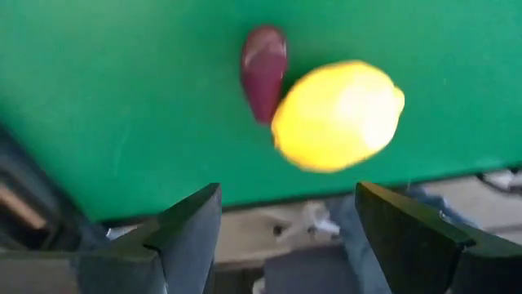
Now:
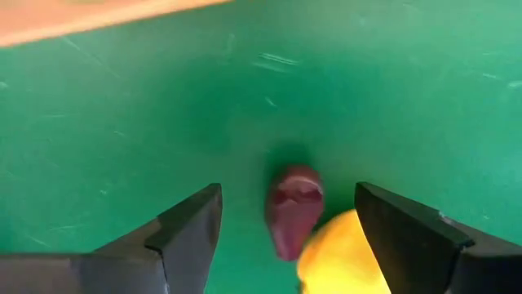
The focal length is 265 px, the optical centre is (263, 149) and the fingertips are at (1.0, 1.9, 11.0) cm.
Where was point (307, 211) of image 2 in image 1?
[275, 65]
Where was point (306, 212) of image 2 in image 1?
[273, 66]
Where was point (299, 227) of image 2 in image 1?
[269, 81]
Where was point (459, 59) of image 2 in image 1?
out of view
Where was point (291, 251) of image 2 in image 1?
[265, 110]
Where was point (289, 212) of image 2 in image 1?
[257, 68]
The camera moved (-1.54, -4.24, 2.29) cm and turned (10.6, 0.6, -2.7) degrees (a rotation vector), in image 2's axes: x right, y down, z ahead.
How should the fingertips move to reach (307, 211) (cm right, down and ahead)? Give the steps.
Match in image 1: (275, 65)
Lens distortion: small
With the camera's turn undone = (275, 65) rotated by (-10.6, -0.6, 2.7) degrees = (274, 117)
Parallax in y = 117 - 211 = -94 px
Pixels from centre = 117 - 149 = -32 px
Depth = (focal length · move down - pixels from centre · move ahead) / parallax = (265 · (-4.24) - (-32) · 2.29) / (-94) = (-1123.6 - (-73.28)) / (-94) = -1050.32 / (-94) = 11.2 cm
Right of the camera = (x - centre x) · depth / focal length = (307 - 263) · 11.2 / 265 = 1.9 cm
Down from the camera = (y - centre y) · depth / focal length = (211 - 149) · 11.2 / 265 = 2.6 cm
Offset = (right, down, depth) - fingertips = (1.9, 2.6, 11.2) - (1.0, 1.9, 11.0) = (0.9, 0.7, 0.2) cm
Between the fingers? yes
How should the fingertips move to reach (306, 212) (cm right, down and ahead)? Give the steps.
Match in image 1: (273, 66)
Lens distortion: small
With the camera's turn undone = (273, 66) rotated by (-10.6, -0.6, 2.7) degrees = (272, 118)
Parallax in y = 118 - 212 = -94 px
Pixels from centre = 118 - 149 = -31 px
Depth = (focal length · move down - pixels from centre · move ahead) / parallax = (265 · (-4.24) - (-31) · 2.29) / (-94) = (-1123.6 - (-70.99)) / (-94) = -1052.61 / (-94) = 11.2 cm
Right of the camera = (x - centre x) · depth / focal length = (306 - 263) · 11.2 / 265 = 1.8 cm
Down from the camera = (y - centre y) · depth / focal length = (212 - 149) · 11.2 / 265 = 2.7 cm
Offset = (right, down, depth) - fingertips = (1.8, 2.7, 11.2) - (1.0, 1.9, 11.0) = (0.8, 0.8, 0.2) cm
Between the fingers? yes
